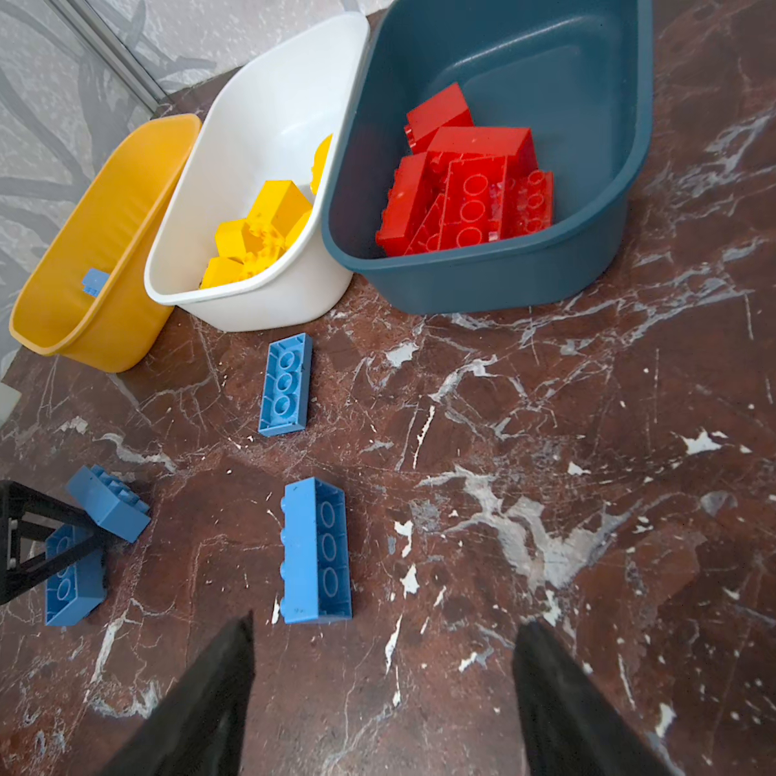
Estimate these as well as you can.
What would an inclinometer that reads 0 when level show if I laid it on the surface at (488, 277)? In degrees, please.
83 deg.

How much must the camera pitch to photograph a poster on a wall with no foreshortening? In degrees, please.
54 deg.

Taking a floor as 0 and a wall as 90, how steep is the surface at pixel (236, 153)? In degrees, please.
80 deg.

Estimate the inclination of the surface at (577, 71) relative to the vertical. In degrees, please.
87 deg.

